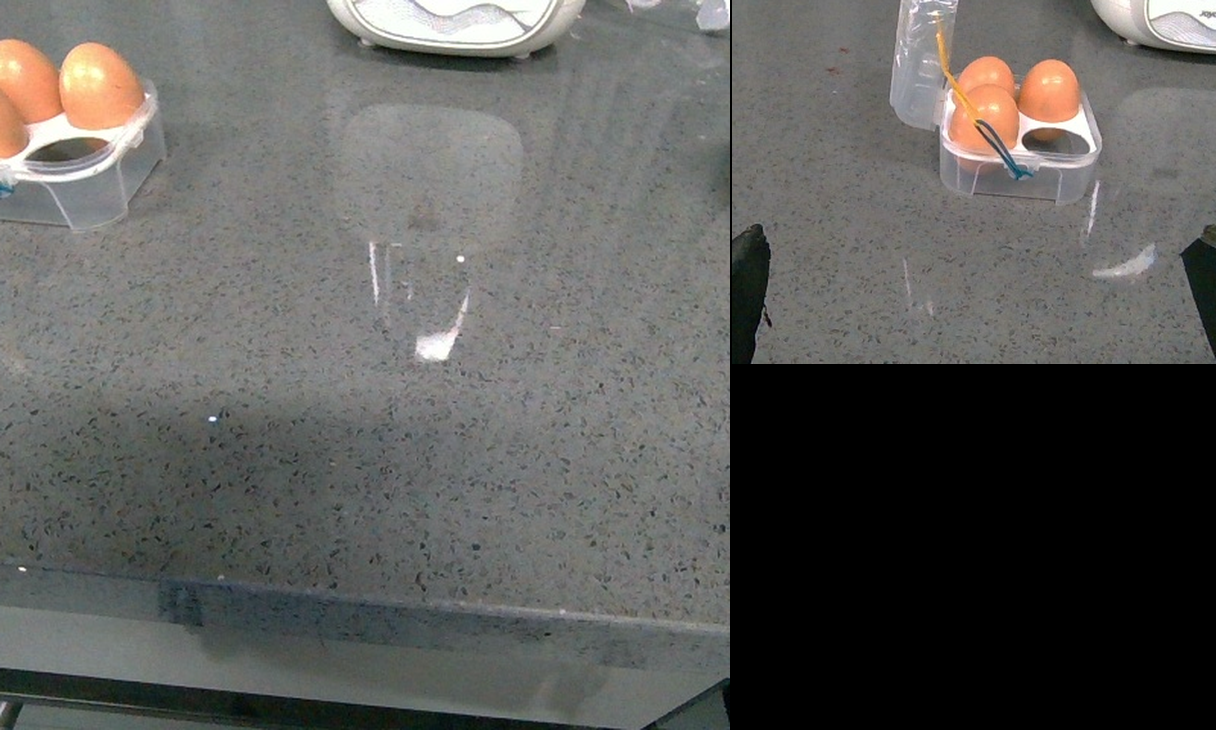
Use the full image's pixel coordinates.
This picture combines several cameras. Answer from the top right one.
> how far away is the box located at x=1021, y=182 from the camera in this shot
It's about 31.3 centimeters away.
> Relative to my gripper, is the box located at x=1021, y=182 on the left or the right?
From what I can see, right.
